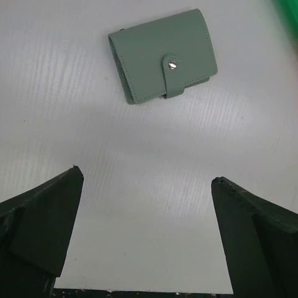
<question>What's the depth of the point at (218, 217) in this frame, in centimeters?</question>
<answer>about 13.2 cm</answer>
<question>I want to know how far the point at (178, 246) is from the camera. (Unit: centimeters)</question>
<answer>about 32.6 cm</answer>
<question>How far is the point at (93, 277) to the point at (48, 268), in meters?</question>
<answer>about 0.227 m</answer>
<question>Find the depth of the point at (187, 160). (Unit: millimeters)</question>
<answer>about 307 mm</answer>
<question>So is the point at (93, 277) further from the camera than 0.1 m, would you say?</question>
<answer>yes</answer>
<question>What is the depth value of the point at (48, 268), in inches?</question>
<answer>about 4.2 in</answer>
